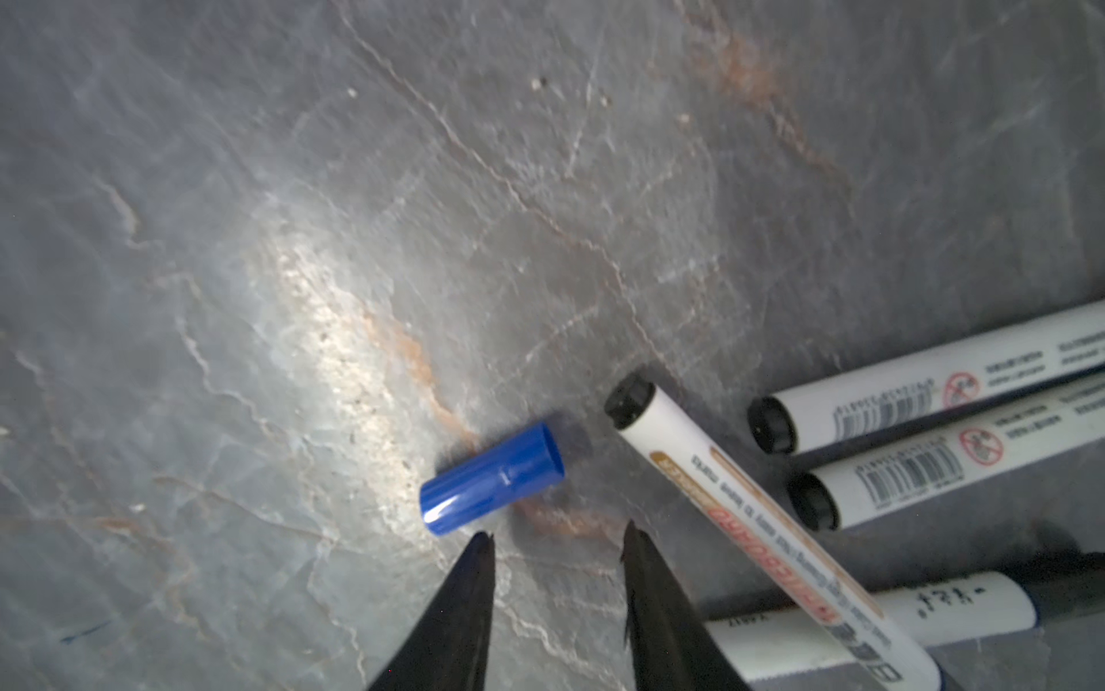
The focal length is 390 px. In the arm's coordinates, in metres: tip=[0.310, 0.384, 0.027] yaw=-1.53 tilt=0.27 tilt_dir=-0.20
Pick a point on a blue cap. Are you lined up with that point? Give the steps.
Blue cap: pixel (515, 469)
Spot straight below the gripper: (551, 517)
Offset right in the picture ~ -0.009 m
Offset up in the picture ~ 0.020 m
Picture right, in the arm's axes = (cos(yaw), sin(yaw)) = (cos(-1.53), sin(-1.53)) = (0.041, -0.999)
Picture up, in the arm's axes = (-sin(yaw), cos(yaw)) = (0.999, 0.041)
Move = offset right * picture right + offset up * picture up = -0.009 * (0.041, -0.999) + 0.020 * (0.999, 0.041) = (0.020, 0.010) m
Goal = tip + move = (0.310, 0.384) + (0.020, 0.010) = (0.330, 0.394) m
Length of the move = sqrt(0.020**2 + 0.010**2) = 0.022 m
Lined up (within 0.02 m)? 0.022 >= 0.02, so no
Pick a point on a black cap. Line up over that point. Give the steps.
Black cap: pixel (627, 404)
Spot straight below the gripper: (551, 517)
Offset right in the picture ~ 0.016 m
Offset up in the picture ~ 0.035 m
Picture right, in the arm's axes = (cos(yaw), sin(yaw)) = (cos(-1.53), sin(-1.53)) = (0.041, -0.999)
Picture up, in the arm's axes = (-sin(yaw), cos(yaw)) = (0.999, 0.041)
Move = offset right * picture right + offset up * picture up = 0.016 * (0.041, -0.999) + 0.035 * (0.999, 0.041) = (0.036, -0.015) m
Goal = tip + move = (0.310, 0.384) + (0.036, -0.015) = (0.346, 0.369) m
Length of the move = sqrt(0.036**2 + (-0.015)**2) = 0.039 m
Lined up already (within 0.02 m)? 0.039 >= 0.02, so no
